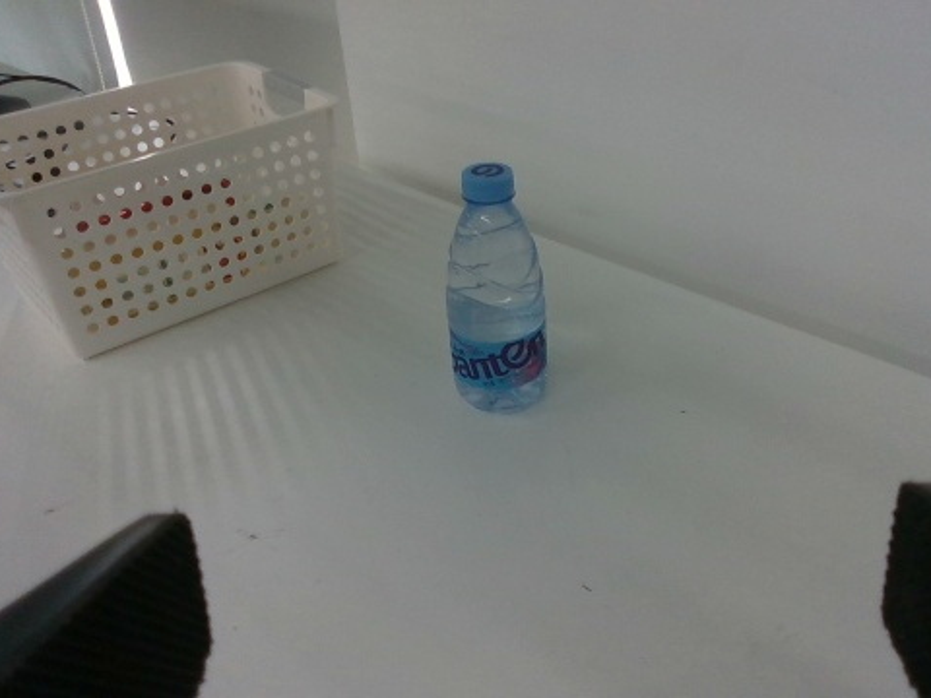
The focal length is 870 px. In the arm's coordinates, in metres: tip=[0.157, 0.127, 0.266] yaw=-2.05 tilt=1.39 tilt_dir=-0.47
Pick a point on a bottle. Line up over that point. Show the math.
Bottle: pixel (495, 293)
Spot straight below the gripper: below the picture
Gap right in the picture ≈ -0.021 m
Gap up in the picture ≈ 0.402 m
Picture right, in the arm's axes = (cos(yaw), sin(yaw)) = (cos(-2.05), sin(-2.05)) = (-0.461, -0.887)
Picture up, in the arm's axes = (-sin(yaw), cos(yaw)) = (0.887, -0.461)
Move = gap right × picture right + gap up × picture up = -0.021 × (-0.461, -0.887) + 0.402 × (0.887, -0.461) = (0.366, -0.167) m
New position = tip + move = (0.157, 0.127) + (0.366, -0.167) = (0.523, -0.040) m
Length of the move = √(0.366² + (-0.167)²) = 0.402 m
Lined up before the move (within 0.02 m)? 0.402 ≥ 0.02, so no
